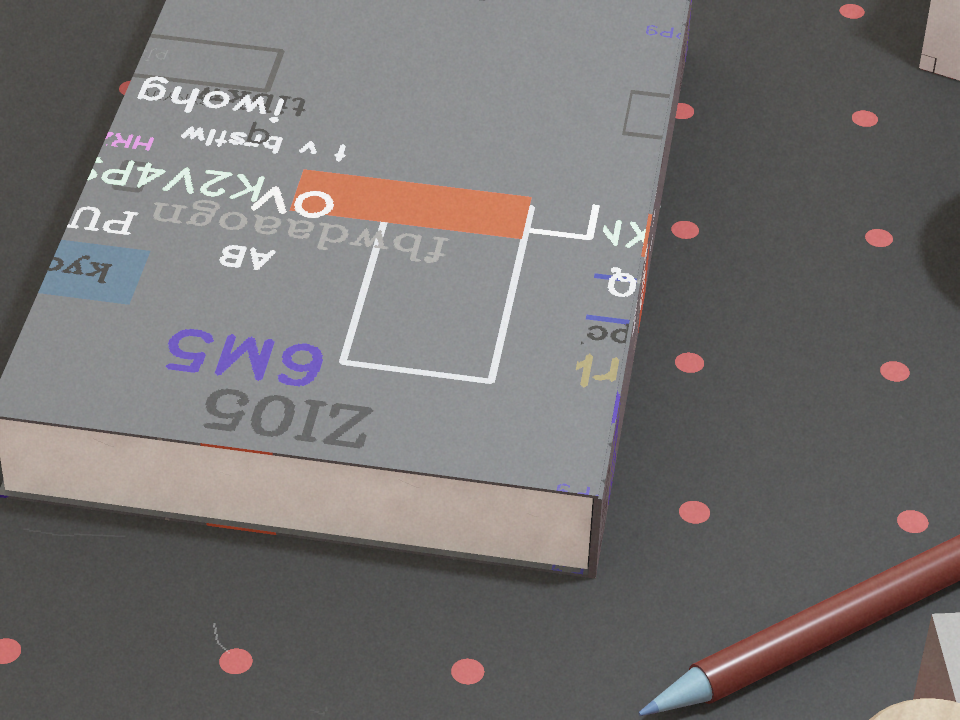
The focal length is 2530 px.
How far is point (299, 602) to point (152, 390)? Answer in cm. No need to be exact. Tell me briefly.
=> Just about 7 cm.
Give me the range from the camera to point (334, 228). Answer in cm. No need to be exact. Tell me briefly.
=> Roughly 70 cm.
What's the spatial distance between point (602, 175) and point (95, 100)? Answer in cm. No need to be exact. Tell me briefly.
=> It's about 17 cm.
Measure point (399, 19) to point (649, 21), straight line. Answer in cm. No need to be exact. Tell me briefly.
=> Somewhere around 8 cm.
Let me know whether point (299, 602) is farther from the camera than 30 cm.
=> yes
